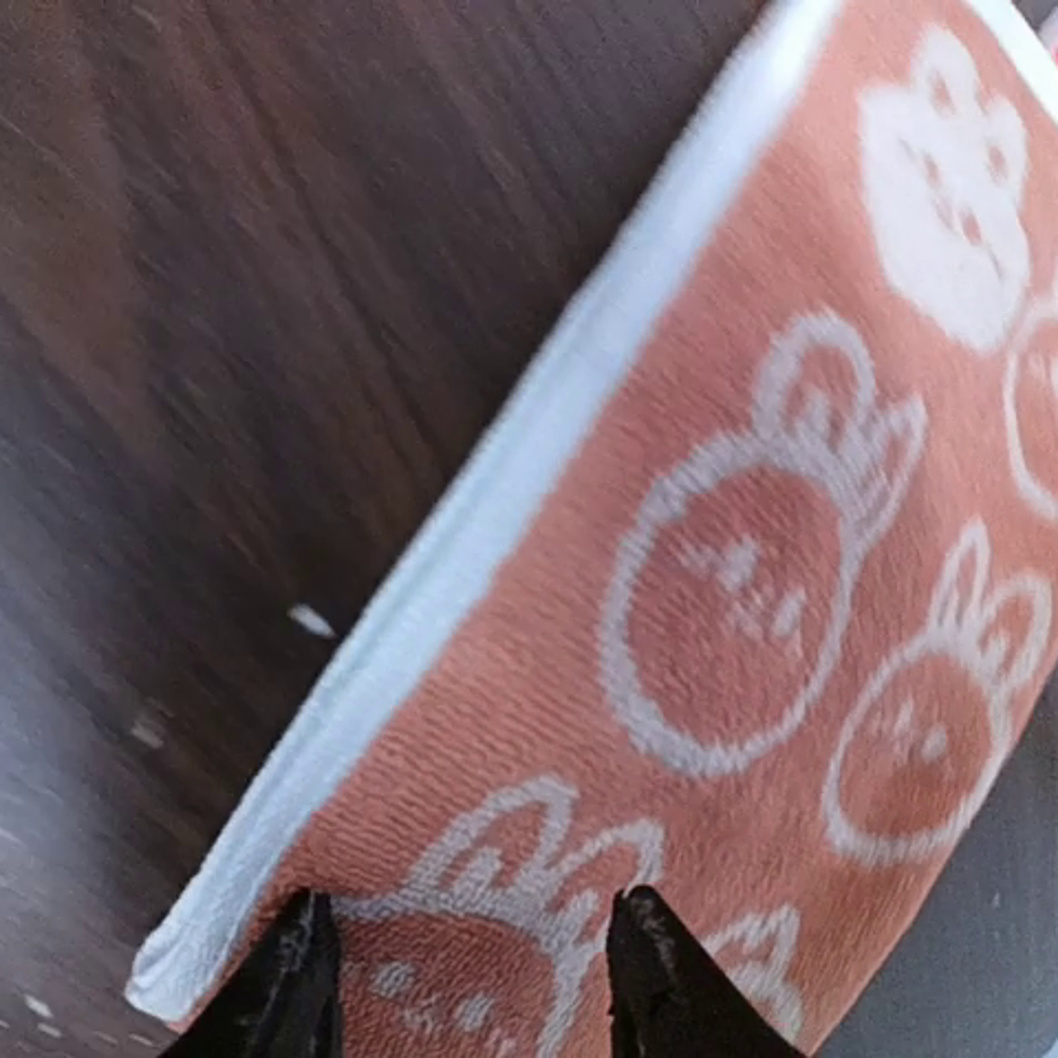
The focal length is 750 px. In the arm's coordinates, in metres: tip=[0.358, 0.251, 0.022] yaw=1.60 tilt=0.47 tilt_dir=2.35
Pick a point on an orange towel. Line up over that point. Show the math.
Orange towel: pixel (719, 633)
Where the gripper would land: (468, 915)
Gap right in the image ~ 0.039 m
Gap up in the image ~ 0.037 m
Image right, in the arm's axes = (cos(yaw), sin(yaw)) = (cos(1.60), sin(1.60)) = (-0.029, 1.000)
Image up, in the arm's axes = (-sin(yaw), cos(yaw)) = (-1.000, -0.029)
Move = gap right * image right + gap up * image up = 0.039 * (-0.029, 1.000) + 0.037 * (-1.000, -0.029) = (-0.038, 0.038) m
Target = tip + move = (0.358, 0.251) + (-0.038, 0.038) = (0.320, 0.289) m
Length of the move = sqrt((-0.038)**2 + 0.038**2) = 0.054 m
Lined up to begin with (within 0.02 m)? 0.054 >= 0.02, so no
